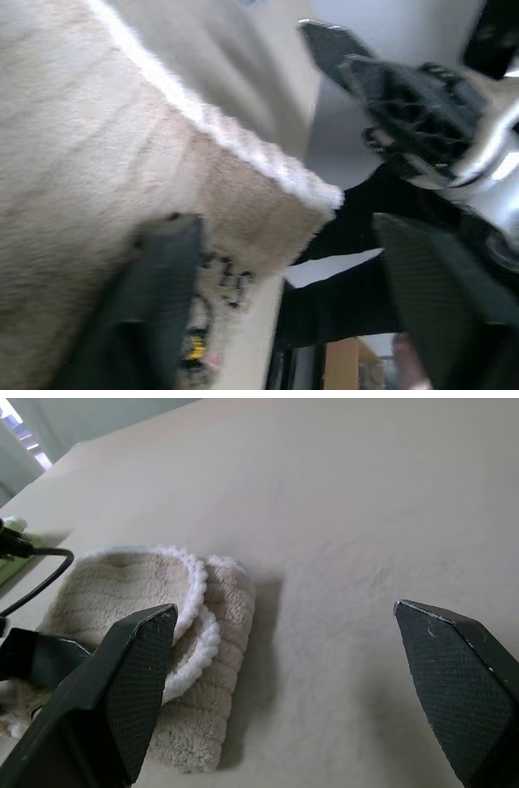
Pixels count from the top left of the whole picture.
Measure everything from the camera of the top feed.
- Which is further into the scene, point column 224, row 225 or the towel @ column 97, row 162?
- The farther one is point column 224, row 225.
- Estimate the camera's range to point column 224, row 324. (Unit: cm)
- Point column 224, row 324 sits about 11.0cm away.
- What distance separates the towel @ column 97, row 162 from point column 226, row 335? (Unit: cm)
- The distance is about 6.9cm.
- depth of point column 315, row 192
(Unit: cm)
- Estimated at 12.0cm.
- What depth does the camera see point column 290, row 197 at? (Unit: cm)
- It's roughly 11.8cm from the lens.
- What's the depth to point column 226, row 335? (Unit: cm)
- Maybe 10.9cm.
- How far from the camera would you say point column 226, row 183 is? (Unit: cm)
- Maybe 11.6cm.
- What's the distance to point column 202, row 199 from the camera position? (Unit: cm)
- It's about 11.1cm away.
